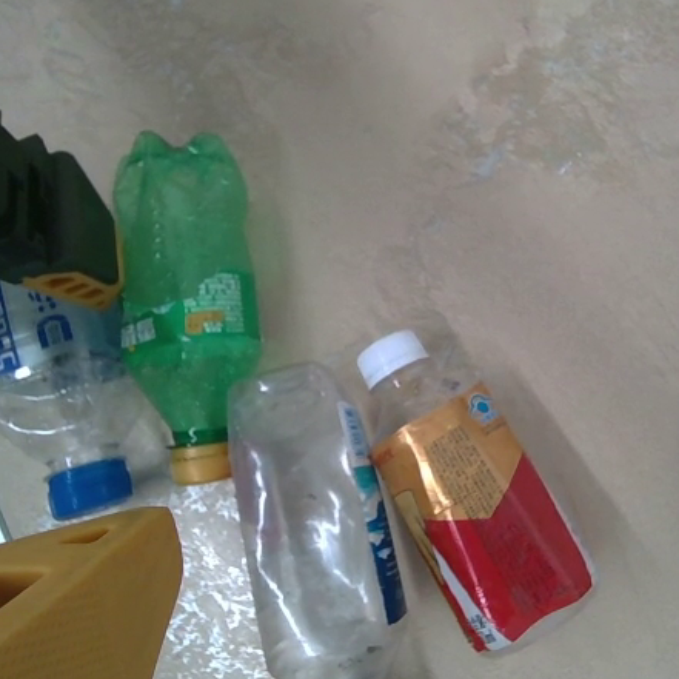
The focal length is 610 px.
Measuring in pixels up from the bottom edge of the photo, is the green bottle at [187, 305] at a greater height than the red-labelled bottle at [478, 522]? yes
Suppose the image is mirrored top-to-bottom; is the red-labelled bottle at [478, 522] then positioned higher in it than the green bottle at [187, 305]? yes
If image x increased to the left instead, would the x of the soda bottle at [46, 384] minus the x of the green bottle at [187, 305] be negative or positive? positive
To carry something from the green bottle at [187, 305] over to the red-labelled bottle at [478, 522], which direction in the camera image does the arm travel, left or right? right
